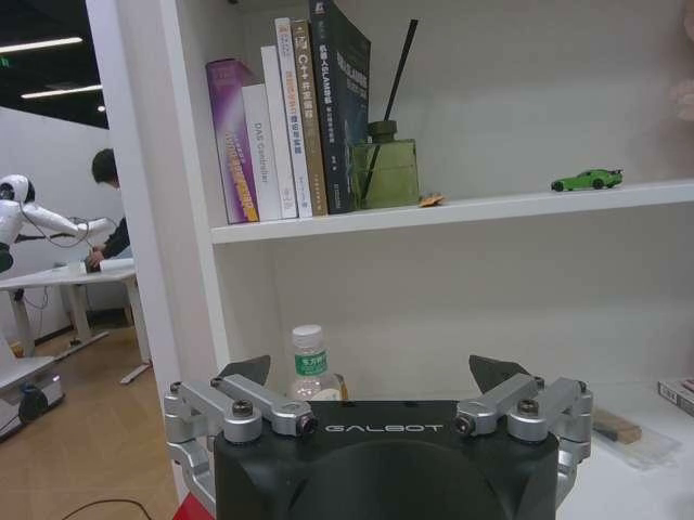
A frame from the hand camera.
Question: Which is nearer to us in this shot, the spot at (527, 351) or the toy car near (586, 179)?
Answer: toy car near (586, 179)

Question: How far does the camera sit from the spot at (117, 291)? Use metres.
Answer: 4.17

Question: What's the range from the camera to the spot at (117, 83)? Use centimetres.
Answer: 72

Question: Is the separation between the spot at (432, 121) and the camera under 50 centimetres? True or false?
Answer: false

